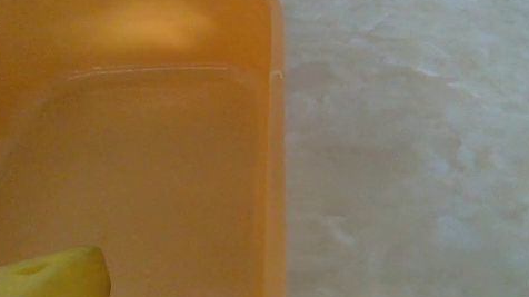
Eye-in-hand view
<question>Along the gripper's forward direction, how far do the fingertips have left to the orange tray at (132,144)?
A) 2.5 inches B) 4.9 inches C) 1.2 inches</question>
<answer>B)</answer>
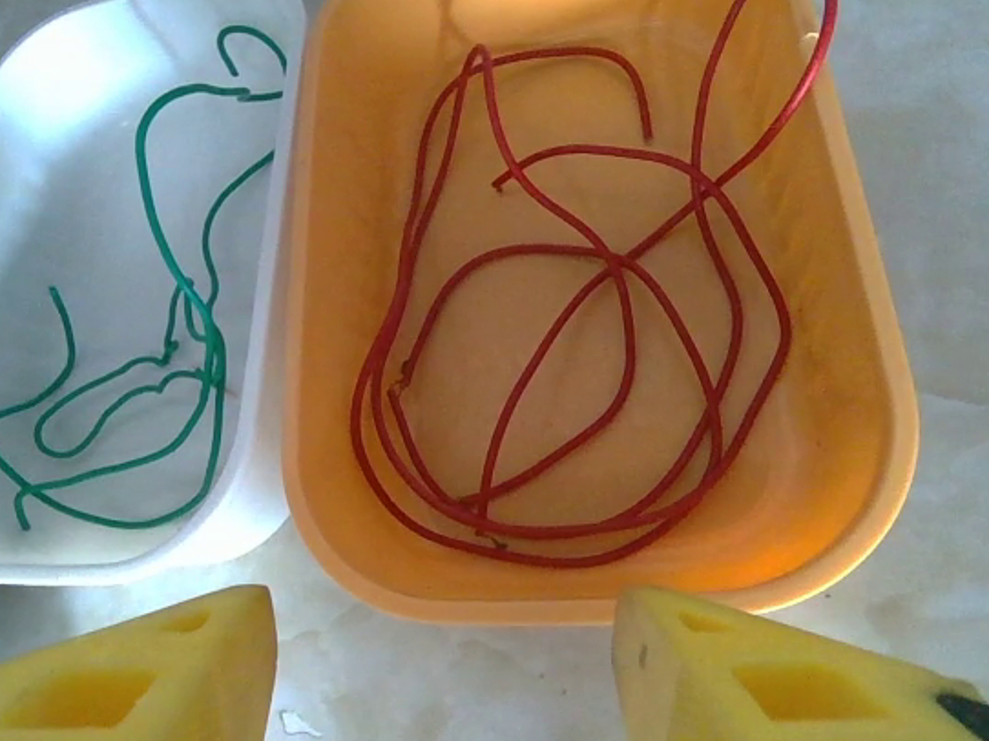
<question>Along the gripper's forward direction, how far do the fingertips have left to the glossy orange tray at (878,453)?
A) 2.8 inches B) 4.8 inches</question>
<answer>A)</answer>
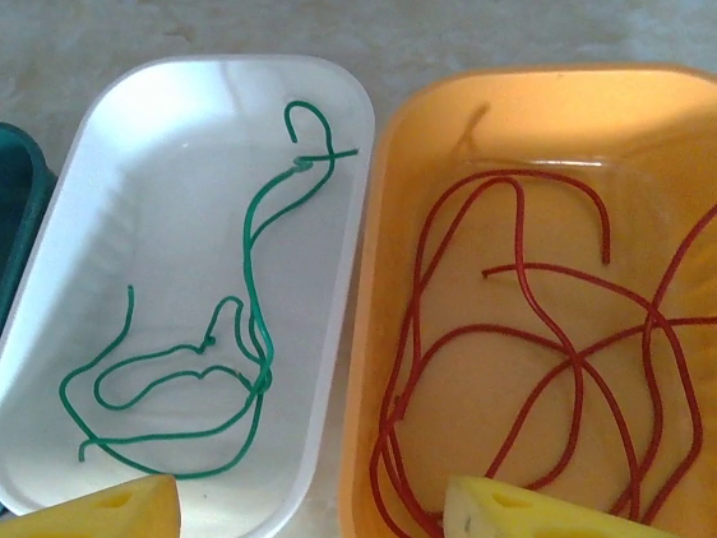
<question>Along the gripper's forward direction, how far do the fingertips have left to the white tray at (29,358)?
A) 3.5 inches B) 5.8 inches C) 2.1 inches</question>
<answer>B)</answer>
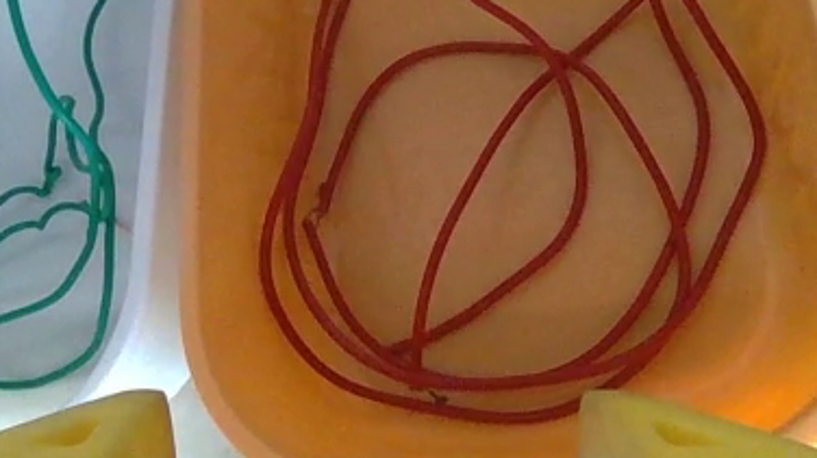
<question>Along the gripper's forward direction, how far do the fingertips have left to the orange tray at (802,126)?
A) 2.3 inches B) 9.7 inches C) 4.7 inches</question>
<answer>C)</answer>
